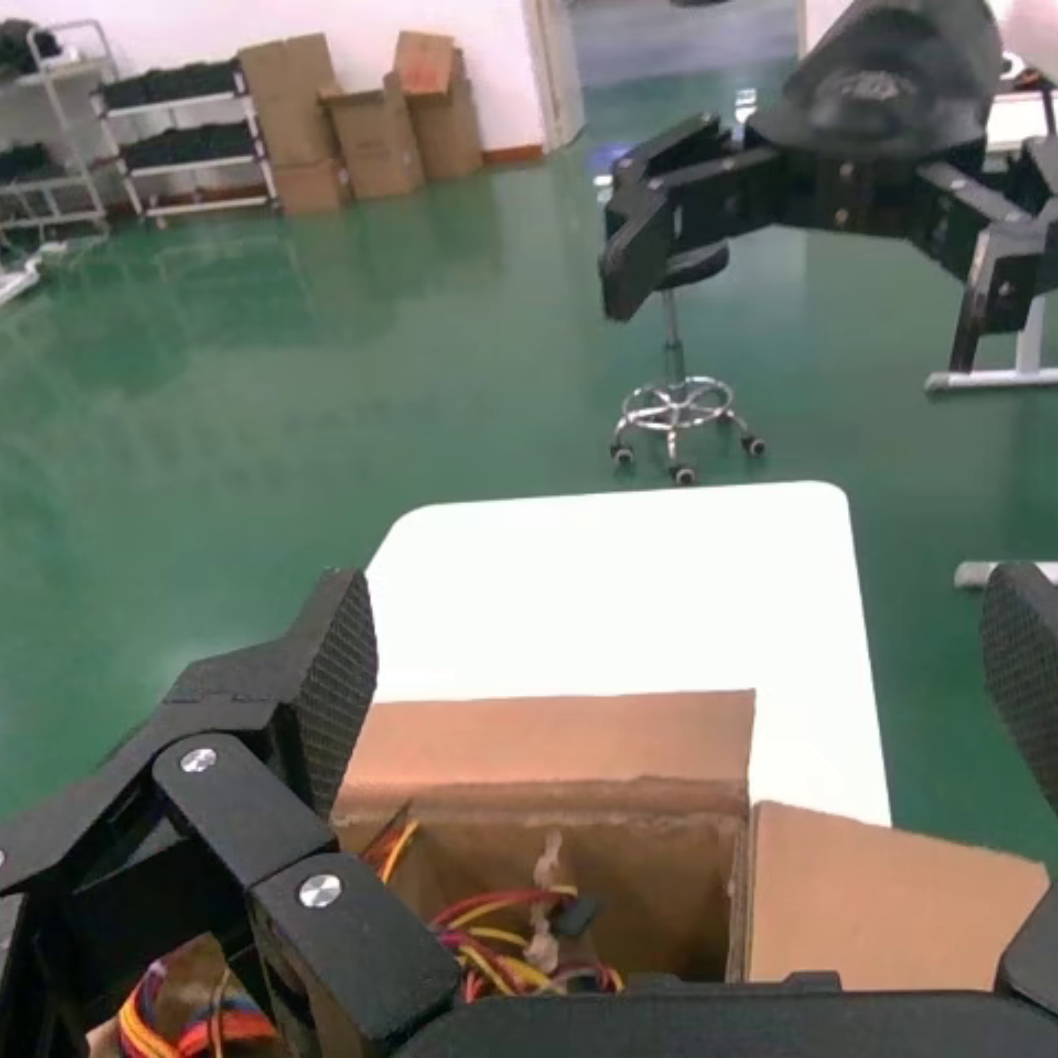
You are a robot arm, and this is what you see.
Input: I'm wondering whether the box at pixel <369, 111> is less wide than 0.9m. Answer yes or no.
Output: Yes
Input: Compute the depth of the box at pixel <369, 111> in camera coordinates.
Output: The depth is 191.2in.
